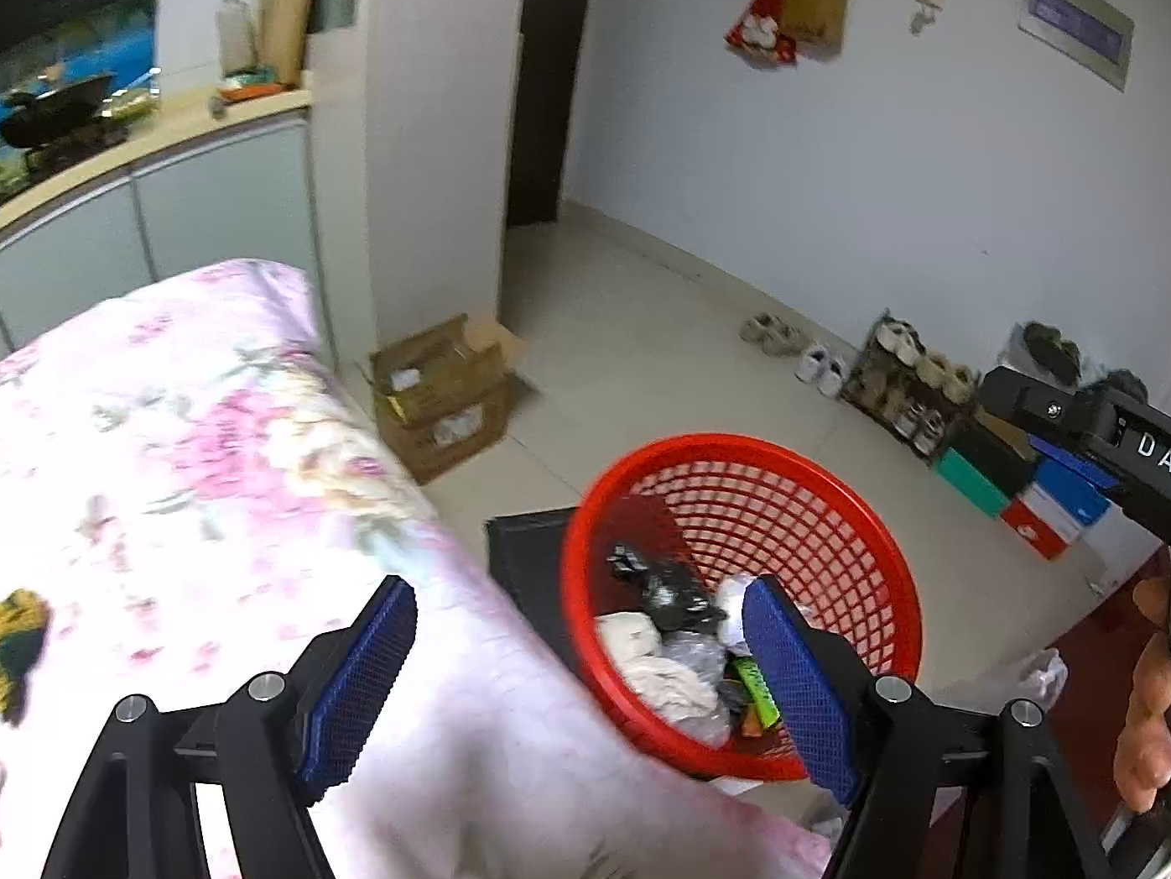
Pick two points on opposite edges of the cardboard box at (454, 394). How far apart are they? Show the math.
Real span ≈ 29.9 cm
Opposite edges: (419, 333), (485, 448)
Span in pixels = √((485 − 419)² + (448 − 333)²) = 133 px
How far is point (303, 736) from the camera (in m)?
0.061
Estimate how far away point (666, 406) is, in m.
1.397
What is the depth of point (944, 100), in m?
0.986
